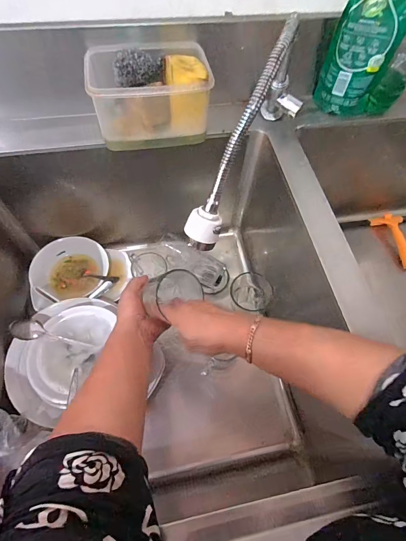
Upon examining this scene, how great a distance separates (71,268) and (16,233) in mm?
129

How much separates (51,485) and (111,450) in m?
0.051

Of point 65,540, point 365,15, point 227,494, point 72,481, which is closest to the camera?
point 65,540

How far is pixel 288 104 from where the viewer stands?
48.7 cm

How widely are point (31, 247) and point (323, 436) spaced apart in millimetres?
665

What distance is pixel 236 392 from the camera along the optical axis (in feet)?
1.975

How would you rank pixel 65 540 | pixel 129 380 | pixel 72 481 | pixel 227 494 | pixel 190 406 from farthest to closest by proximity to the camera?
pixel 190 406 > pixel 227 494 > pixel 129 380 > pixel 72 481 > pixel 65 540

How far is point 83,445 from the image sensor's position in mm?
260

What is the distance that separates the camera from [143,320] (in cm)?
45.3

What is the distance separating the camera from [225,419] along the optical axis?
22.99 inches

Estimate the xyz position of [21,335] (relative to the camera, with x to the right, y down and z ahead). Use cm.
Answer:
(-29.9, 10.7, 50.5)

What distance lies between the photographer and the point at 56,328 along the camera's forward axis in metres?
0.520

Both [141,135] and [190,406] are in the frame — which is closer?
[141,135]

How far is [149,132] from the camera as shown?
0.472 metres

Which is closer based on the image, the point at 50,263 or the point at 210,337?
the point at 210,337

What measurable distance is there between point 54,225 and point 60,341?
255mm

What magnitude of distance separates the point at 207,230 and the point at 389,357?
24.8 centimetres

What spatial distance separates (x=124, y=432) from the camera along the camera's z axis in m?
0.298

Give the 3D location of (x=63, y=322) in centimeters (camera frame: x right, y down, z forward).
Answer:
(-23.7, 8.8, 52.0)

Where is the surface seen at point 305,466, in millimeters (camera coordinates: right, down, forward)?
(175, 337, 526)

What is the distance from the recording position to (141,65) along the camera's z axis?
43.5 cm

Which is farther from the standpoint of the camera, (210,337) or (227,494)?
(227,494)

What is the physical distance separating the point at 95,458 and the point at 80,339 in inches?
11.72
